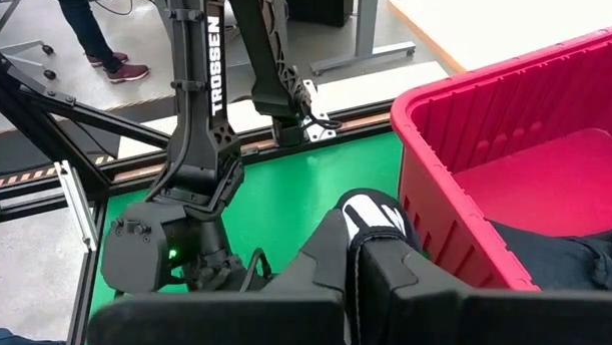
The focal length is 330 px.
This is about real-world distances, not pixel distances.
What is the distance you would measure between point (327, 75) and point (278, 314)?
2260 mm

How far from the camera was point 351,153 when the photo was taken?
629 mm

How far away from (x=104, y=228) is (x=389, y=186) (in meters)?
0.51

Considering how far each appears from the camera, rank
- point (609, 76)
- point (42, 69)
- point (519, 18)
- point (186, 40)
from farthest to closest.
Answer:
point (42, 69), point (519, 18), point (609, 76), point (186, 40)

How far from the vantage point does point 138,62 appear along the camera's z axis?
243.5 cm

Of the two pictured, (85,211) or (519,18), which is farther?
(519,18)

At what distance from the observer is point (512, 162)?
1.814ft

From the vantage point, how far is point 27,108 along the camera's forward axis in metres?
0.44

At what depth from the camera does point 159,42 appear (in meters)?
2.59

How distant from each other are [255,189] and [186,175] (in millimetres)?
267

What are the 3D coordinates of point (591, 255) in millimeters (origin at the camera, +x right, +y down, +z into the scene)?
(380, 110, 420)

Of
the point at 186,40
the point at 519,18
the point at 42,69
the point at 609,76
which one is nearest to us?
the point at 186,40

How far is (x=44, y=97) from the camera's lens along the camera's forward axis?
1.460 feet

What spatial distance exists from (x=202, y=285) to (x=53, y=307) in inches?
53.81

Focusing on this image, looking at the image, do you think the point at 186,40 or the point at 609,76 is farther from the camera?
the point at 609,76

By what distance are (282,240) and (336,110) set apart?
305 millimetres

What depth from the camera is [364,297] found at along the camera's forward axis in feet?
0.26

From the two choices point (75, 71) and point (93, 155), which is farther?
point (75, 71)

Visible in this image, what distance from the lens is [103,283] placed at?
0.50 metres

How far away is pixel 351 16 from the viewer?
8.551ft

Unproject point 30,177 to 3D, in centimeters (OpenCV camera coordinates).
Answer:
(-51.4, 0.9, 60.9)

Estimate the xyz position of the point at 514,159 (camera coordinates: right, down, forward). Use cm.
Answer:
(36.3, -2.2, 55.6)

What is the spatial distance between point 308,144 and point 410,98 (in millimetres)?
264
